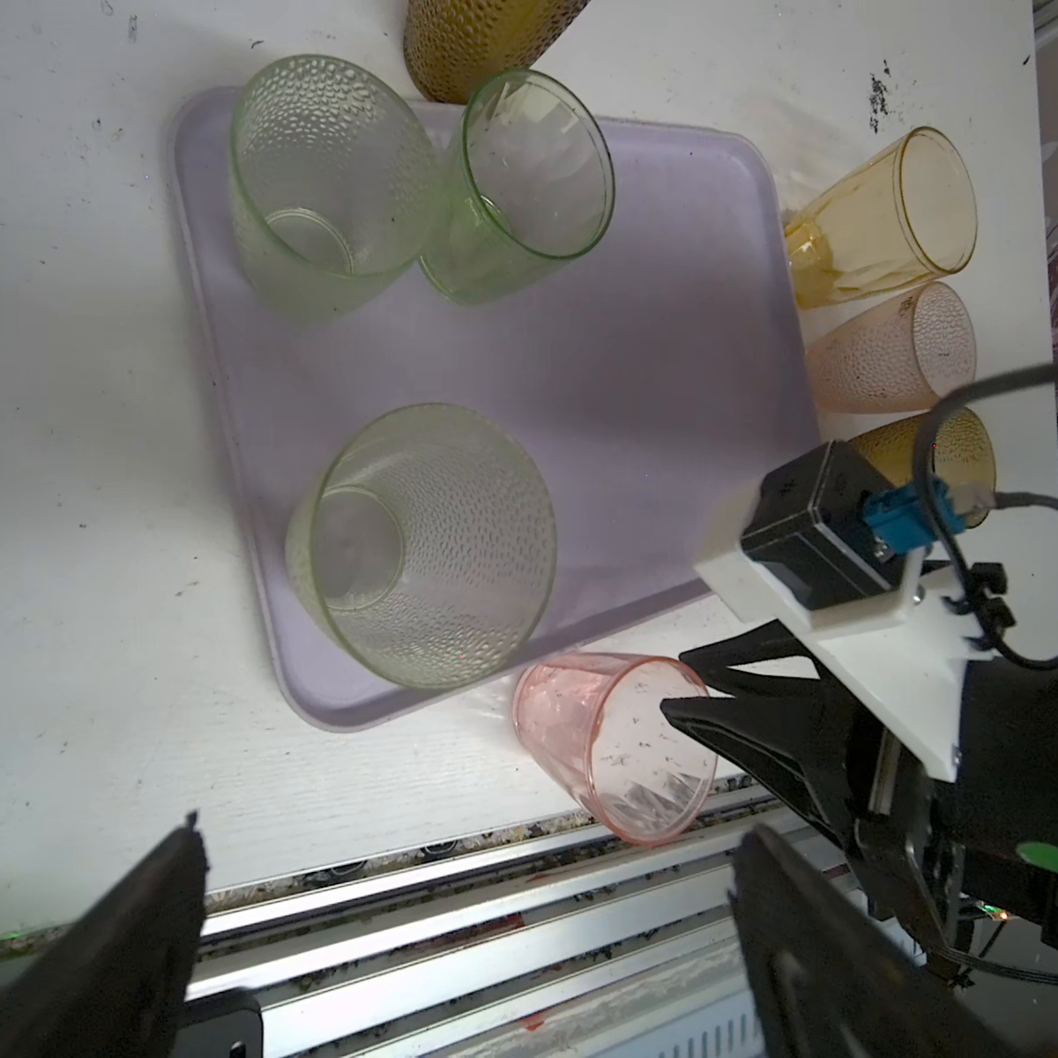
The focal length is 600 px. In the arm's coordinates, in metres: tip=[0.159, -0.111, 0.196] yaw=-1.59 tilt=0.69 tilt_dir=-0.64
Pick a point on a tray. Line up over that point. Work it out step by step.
Tray: at (638, 368)
Spot straight below the gripper: (276, 676)
Error right in the picture ≈ 0.208 m
Error up in the picture ≈ 0.155 m
Picture right, in the arm's axes = (cos(yaw), sin(yaw)) = (cos(-1.59), sin(-1.59)) = (-0.019, -1.000)
Picture up, in the arm's axes = (-sin(yaw), cos(yaw)) = (1.000, -0.019)
Move = error right · picture right + error up · picture up = 0.208 · (-0.019, -1.000) + 0.155 · (1.000, -0.019) = (0.151, -0.211) m
Target = tip + move = (0.159, -0.111) + (0.151, -0.211) = (0.310, -0.322) m
Distance to move = √(0.151² + (-0.211)²) = 0.259 m
Lined up already (within 0.02 m)? 0.259 ≥ 0.02, so no
